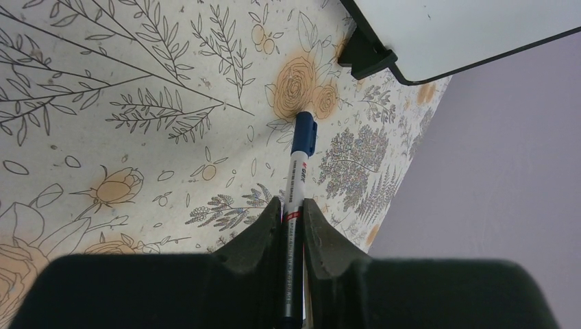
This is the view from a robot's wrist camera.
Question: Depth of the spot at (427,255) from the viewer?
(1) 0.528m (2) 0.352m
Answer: 1

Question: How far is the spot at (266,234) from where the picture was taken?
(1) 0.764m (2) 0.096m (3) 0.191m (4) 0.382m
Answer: 2

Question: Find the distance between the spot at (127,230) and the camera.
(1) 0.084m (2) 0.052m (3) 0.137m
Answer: 3

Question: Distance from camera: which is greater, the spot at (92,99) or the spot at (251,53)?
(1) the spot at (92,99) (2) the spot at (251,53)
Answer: 2

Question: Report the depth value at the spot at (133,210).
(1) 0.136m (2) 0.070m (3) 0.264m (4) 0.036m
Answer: 1

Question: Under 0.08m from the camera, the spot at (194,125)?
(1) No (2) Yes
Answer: 1

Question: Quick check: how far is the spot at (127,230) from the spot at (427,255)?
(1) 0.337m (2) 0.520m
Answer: 2

